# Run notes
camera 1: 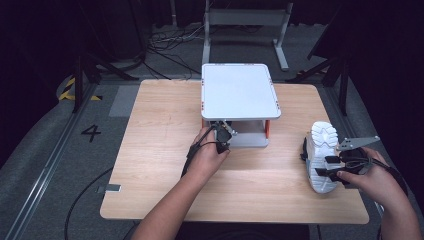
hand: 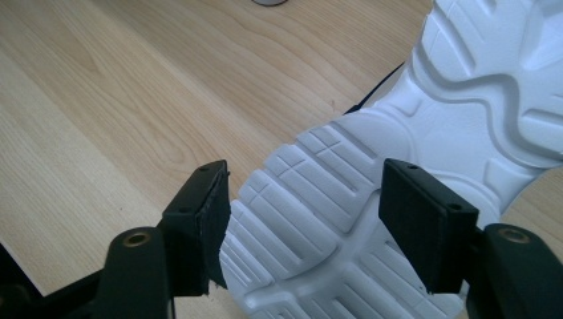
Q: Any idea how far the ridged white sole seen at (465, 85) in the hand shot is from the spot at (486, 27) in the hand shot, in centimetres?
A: about 2.2 cm
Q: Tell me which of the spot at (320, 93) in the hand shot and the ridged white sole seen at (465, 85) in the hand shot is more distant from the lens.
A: the spot at (320, 93) in the hand shot
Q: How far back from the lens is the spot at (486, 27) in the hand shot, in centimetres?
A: about 10.6 cm
